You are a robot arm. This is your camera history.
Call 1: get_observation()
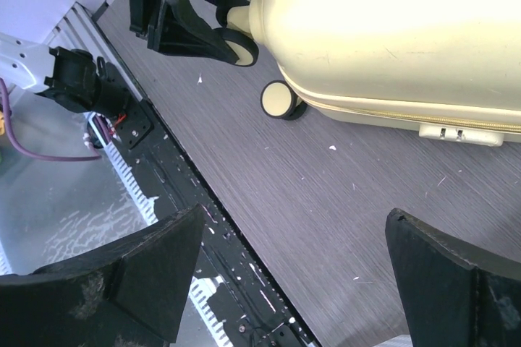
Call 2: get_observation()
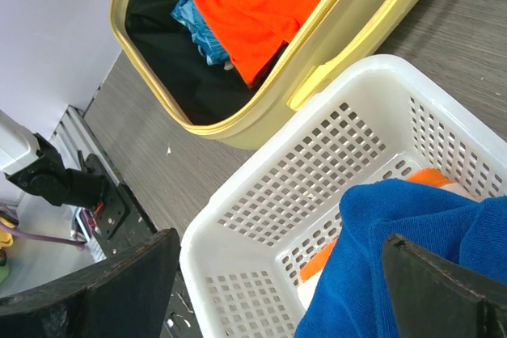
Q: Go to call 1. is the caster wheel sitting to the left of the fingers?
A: Yes.
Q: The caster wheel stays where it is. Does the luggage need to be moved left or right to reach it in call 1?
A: Left.
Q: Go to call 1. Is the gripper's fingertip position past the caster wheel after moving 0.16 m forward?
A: No.
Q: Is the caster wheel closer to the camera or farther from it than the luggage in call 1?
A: Farther.
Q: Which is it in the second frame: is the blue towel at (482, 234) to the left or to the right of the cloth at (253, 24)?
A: Right.
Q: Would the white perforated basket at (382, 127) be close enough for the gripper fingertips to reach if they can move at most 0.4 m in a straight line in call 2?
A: Yes.
